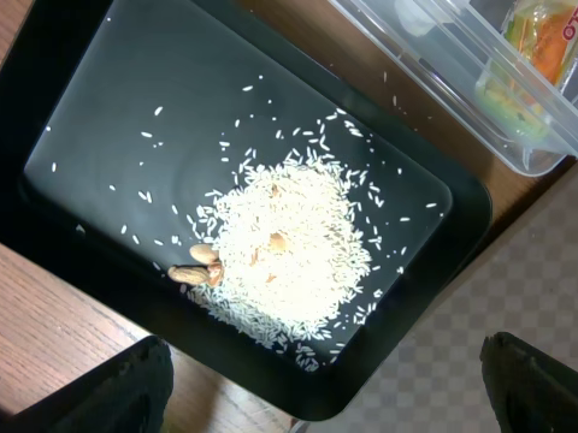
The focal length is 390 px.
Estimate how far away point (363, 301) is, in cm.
27.5
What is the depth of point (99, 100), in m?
0.246
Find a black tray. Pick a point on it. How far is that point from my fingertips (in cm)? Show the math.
Where the fingertips would meet: pixel (320, 355), depth ≈ 9.5 cm
Black tray: pixel (175, 55), depth ≈ 24.1 cm
Forward = object depth − fingertip depth = 24.1 − 9.5 = 14.6 cm
Right of the fingertips ≈ -9.1 cm
Down from the fingertips ≈ -13.4 cm
Straight-line distance = √(forward² + right² + down²) = √(14.6² + (-9.1)² + (-13.4)²) = 21.8 cm
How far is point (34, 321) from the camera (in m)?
0.280
